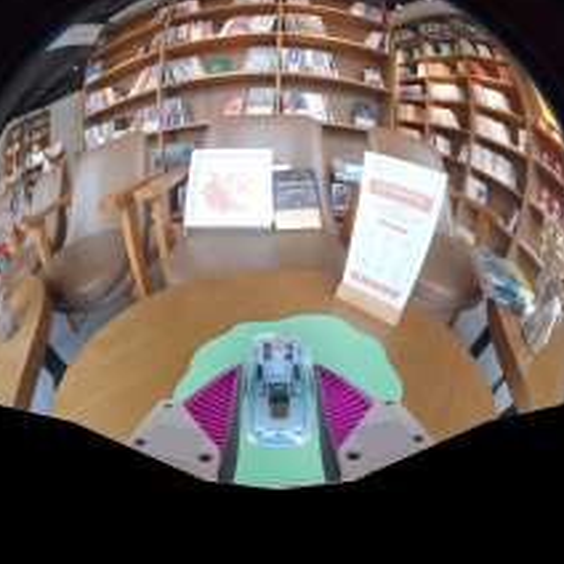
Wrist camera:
what's the real distance the spot at pixel (434, 323) to the spot at pixel (389, 134)
Give it in m. Answer: 0.86m
What's the straight distance from the spot at pixel (91, 344) over to the spot at pixel (389, 299)? Give it in m. Answer: 0.45m
I wonder if the spot at pixel (434, 323) is further away from the camera than the spot at pixel (89, 251). Reply YES or NO. Answer: NO
Tell me how far it is between the spot at pixel (89, 251) and the spot at pixel (166, 110). Give it in m. Answer: 1.31m
Given the spot at pixel (166, 110) and the spot at pixel (389, 299), return the one farther from the camera. Answer: the spot at pixel (166, 110)
